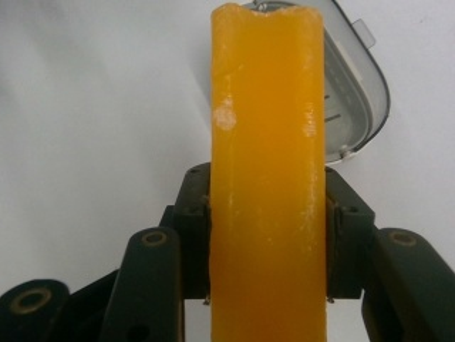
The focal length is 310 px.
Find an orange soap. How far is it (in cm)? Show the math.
Position in the image: (268, 175)
Edges: (212, 173), (323, 173)
Size in the image = 323 − 212 = 111 px
Physical size ≈ 2.9 cm
Depth = focal length × physical size / size in the image = 310 × 2.9 / 111 = 8.1 cm
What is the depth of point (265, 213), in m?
0.078
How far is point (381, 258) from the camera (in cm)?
6.6
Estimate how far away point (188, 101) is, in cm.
24.8
